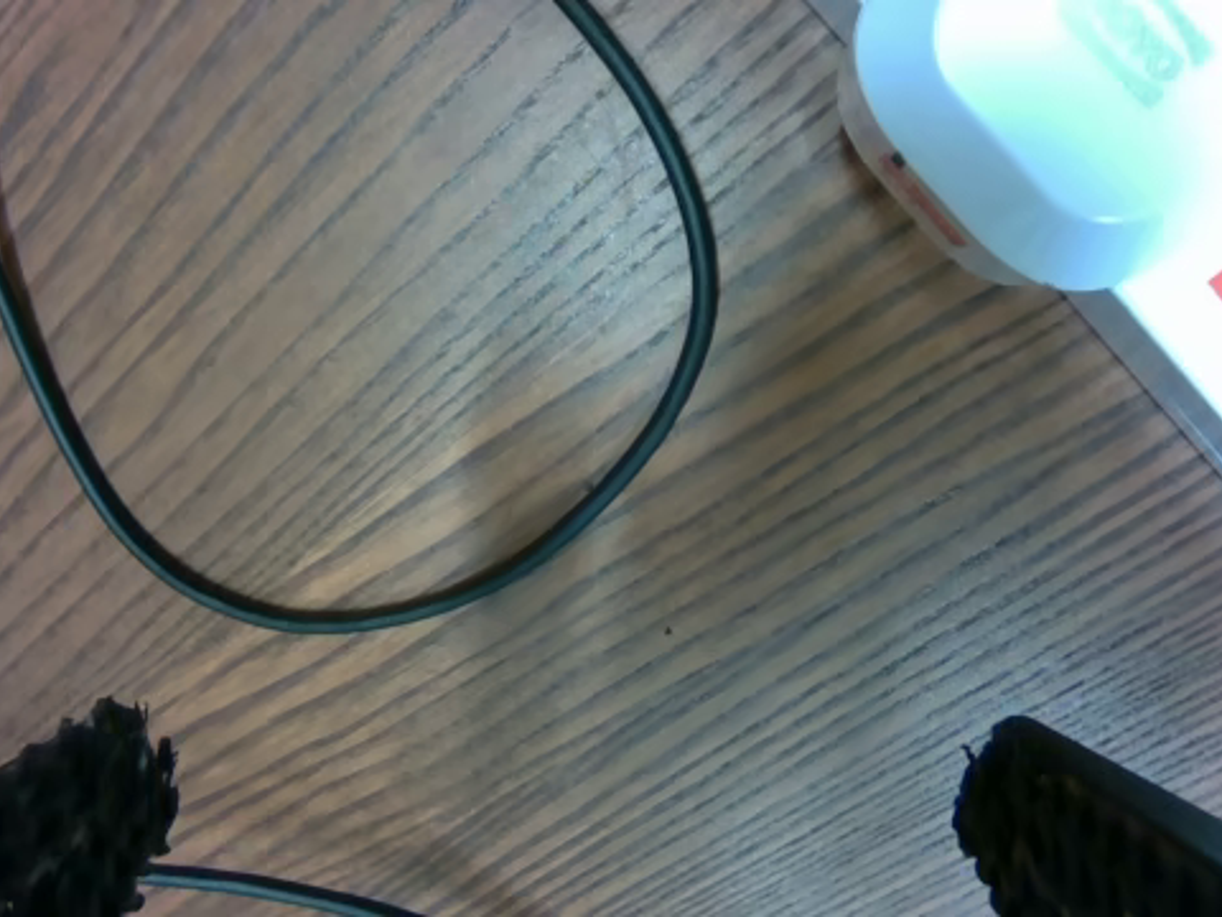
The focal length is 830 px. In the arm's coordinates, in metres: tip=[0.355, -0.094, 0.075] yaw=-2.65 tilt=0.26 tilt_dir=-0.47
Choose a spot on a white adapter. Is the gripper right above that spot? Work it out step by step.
White adapter: pixel (1134, 149)
Where the gripper would land: (646, 535)
Error right in the picture ≈ 0.060 m
Error up in the picture ≈ 0.069 m
Picture right, in the arm's axes = (cos(yaw), sin(yaw)) = (cos(-2.65), sin(-2.65)) = (-0.882, -0.472)
Picture up, in the arm's axes = (-sin(yaw), cos(yaw)) = (0.472, -0.882)
Move = error right × picture right + error up × picture up = 0.060 × (-0.882, -0.472) + 0.069 × (0.472, -0.882) = (-0.020, -0.089) m
Target = tip + move = (0.355, -0.094) + (-0.020, -0.089) = (0.335, -0.183) m
Distance to move = √((-0.020)² + (-0.089)²) = 0.091 m
Lined up (within 0.02 m)? 0.091 ≥ 0.02, so no
